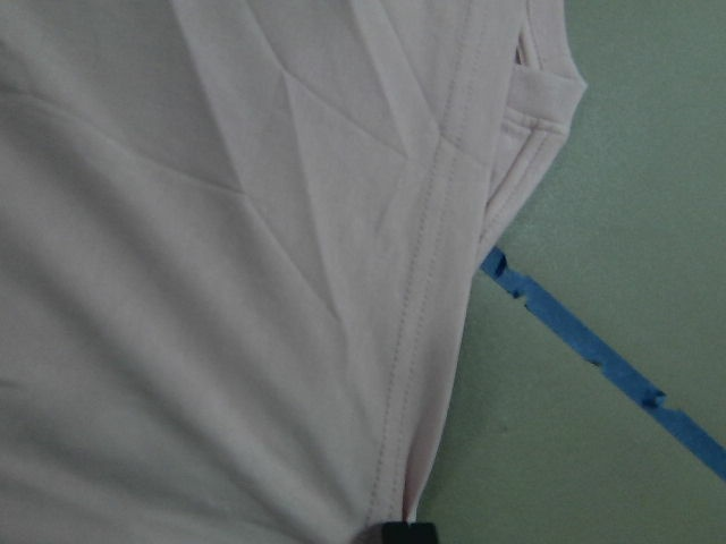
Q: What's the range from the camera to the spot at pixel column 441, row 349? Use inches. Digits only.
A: 6.5
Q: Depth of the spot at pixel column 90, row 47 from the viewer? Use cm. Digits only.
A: 14.4
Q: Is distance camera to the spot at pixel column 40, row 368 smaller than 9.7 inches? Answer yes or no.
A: Yes.
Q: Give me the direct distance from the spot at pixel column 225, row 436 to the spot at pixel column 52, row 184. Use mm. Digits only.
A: 82
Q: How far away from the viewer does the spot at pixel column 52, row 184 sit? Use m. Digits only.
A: 0.137
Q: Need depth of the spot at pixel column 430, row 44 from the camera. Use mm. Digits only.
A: 177
